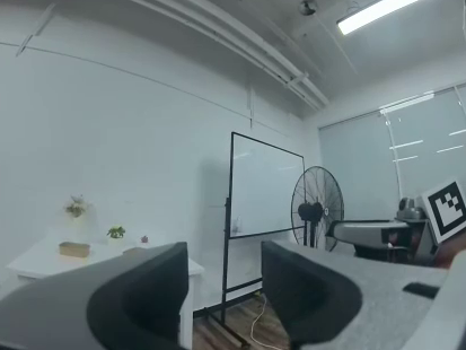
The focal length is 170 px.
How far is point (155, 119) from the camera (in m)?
1.410
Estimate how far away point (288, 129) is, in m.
2.736
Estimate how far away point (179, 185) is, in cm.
144.5
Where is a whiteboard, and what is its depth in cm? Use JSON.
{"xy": [265, 172], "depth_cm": 168.3}
